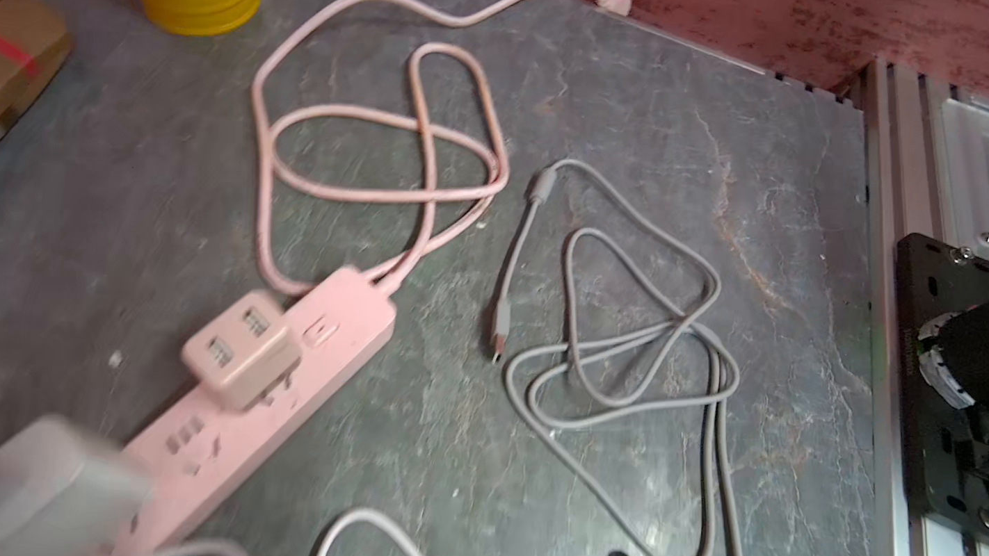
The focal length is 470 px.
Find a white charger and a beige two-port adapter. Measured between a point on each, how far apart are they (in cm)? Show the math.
White charger: at (27, 498), depth ≈ 15.2 cm
Beige two-port adapter: at (241, 349), depth ≈ 19.5 cm
Offset in the image plane ≈ 6.7 cm
Depth offset = 19.5 - 15.2 = 4.3 cm
Distance = sqrt(offset in the image plane^2 + depth offset^2) = sqrt(6.7^2 + 4.3^2) = 8.0 cm
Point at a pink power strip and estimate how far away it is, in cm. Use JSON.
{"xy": [179, 461], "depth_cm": 21.5}
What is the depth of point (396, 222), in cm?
31.9
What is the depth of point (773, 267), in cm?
33.4
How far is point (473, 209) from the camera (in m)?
0.322
